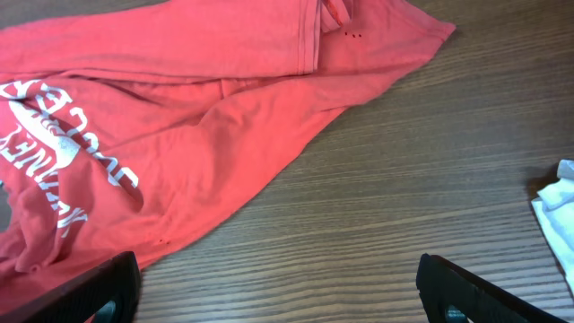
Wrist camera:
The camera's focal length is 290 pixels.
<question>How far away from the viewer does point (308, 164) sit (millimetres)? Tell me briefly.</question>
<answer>Approximately 290 mm.</answer>
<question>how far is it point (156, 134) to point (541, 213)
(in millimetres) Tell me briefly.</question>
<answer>Just about 372 mm.</answer>
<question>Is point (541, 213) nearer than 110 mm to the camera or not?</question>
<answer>no</answer>
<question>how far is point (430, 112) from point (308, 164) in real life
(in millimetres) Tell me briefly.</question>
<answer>About 124 mm.</answer>
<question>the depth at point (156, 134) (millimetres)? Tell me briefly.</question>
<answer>309 mm, roughly.</answer>
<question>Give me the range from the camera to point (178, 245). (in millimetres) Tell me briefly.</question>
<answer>About 303 mm.</answer>
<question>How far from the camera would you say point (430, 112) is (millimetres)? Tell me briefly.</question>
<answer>Depth: 273 mm.</answer>
